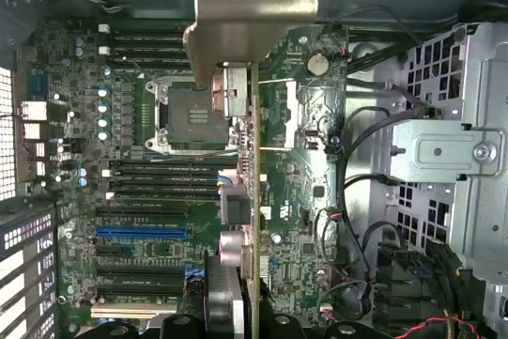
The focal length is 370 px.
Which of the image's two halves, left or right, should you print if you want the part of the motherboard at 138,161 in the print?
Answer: left
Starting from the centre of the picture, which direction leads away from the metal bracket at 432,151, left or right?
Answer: left
